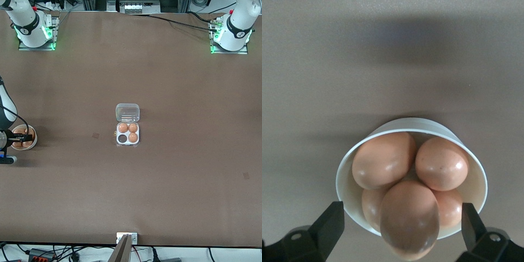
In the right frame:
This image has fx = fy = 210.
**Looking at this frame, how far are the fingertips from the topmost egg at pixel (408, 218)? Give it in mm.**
Approximately 25mm.

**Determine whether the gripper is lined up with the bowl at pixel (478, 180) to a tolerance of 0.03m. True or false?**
False

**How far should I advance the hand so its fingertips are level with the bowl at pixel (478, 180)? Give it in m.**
0.006m.

